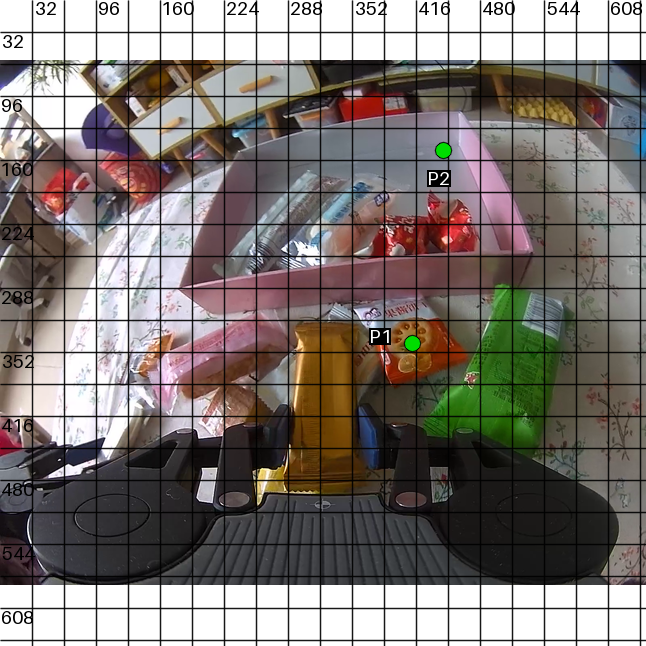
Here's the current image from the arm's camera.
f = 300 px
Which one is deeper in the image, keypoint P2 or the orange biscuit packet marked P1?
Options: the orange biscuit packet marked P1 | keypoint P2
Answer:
keypoint P2
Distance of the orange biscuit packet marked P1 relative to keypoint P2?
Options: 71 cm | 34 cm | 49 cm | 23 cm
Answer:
23 cm
